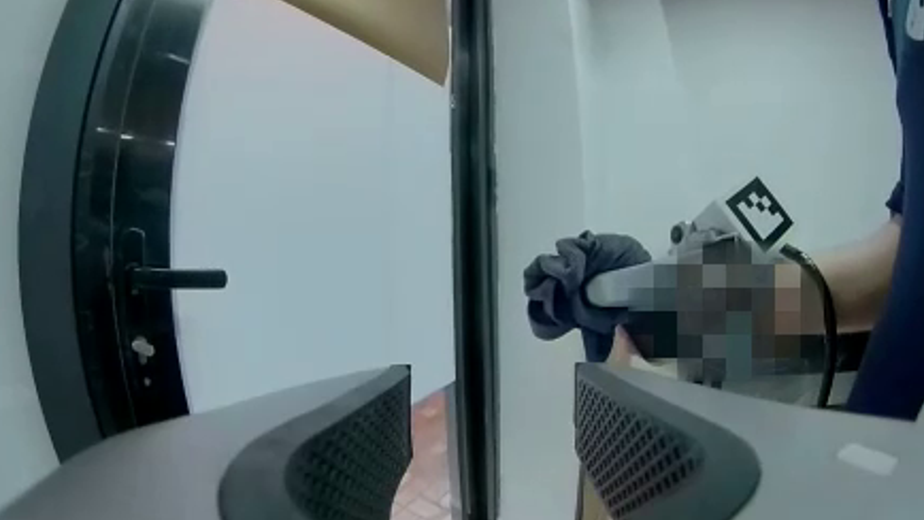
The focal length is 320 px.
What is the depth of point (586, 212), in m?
0.884
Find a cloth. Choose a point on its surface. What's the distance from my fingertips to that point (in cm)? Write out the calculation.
Where the fingertips would meet: pixel (508, 366), depth ≈ 11.0 cm
Cloth: pixel (556, 278), depth ≈ 24.9 cm
Ahead = object depth - fingertip depth = 24.9 - 11.0 = 13.9 cm
Right of the fingertips ≈ 4.8 cm
Down from the fingertips ≈ -0.6 cm
Distance = sqrt(ahead^2 + right^2 + down^2) = sqrt(13.9^2 + 4.8^2 + (-0.6)^2) = 14.7 cm
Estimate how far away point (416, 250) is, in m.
0.774
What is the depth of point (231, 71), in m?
0.401
